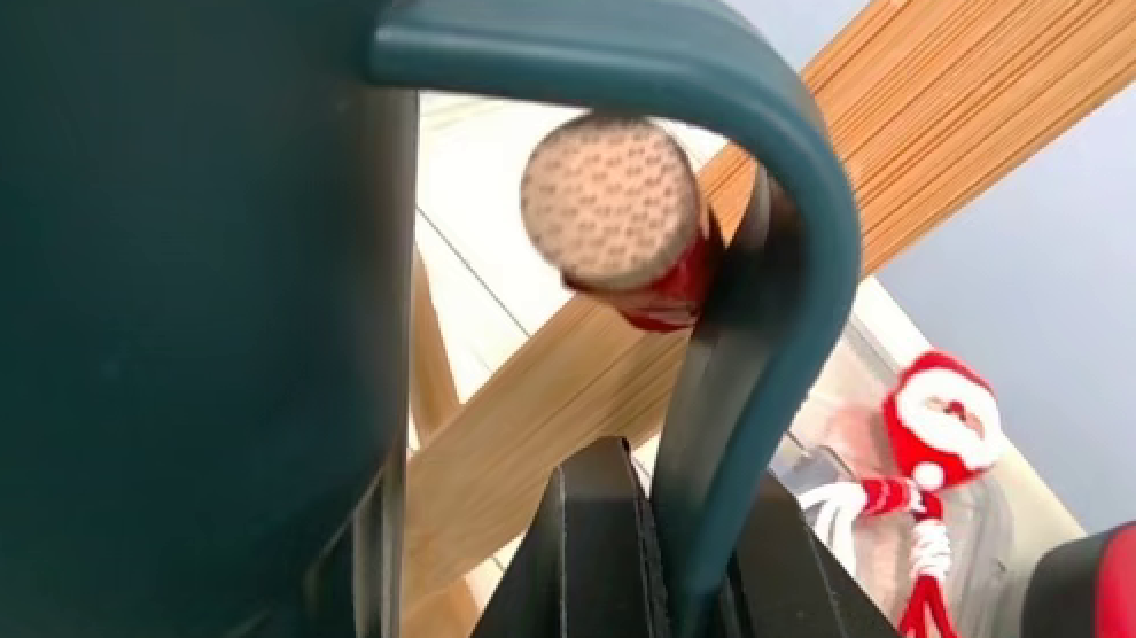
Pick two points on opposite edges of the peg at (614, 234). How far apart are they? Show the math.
True size ≈ 1.2 cm
Opposite edges: (582, 291), (672, 136)
Apparent size = √((672 - 582)² + (291 - 136)²) = 179 px
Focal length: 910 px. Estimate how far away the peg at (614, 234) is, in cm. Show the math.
Distance = focal length × true size / apparent size = 910 × 1.2 / 179 = 6.1 cm
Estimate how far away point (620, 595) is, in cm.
6.7
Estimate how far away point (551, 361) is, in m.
0.115
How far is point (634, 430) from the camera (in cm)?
11.5
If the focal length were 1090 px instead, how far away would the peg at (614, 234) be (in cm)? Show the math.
Distance = focal length × true size / apparent size = 1090 × 1.2 / 179 = 7.3 cm
